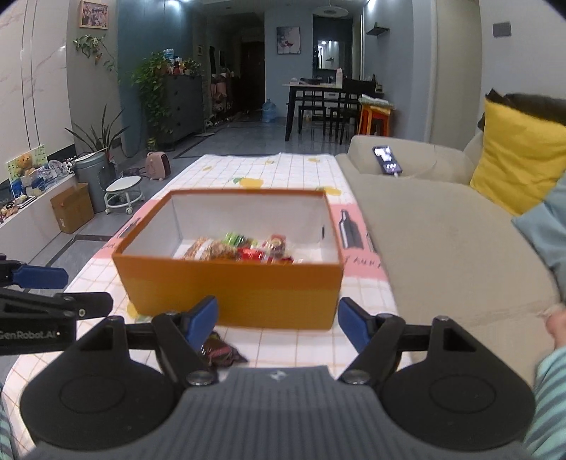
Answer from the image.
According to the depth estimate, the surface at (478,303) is 0.4 m from the camera.
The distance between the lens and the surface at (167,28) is 2.5 m.
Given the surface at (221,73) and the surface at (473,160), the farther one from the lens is the surface at (221,73).
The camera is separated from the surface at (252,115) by 5.1 m.
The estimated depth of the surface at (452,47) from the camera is 1.6 m.
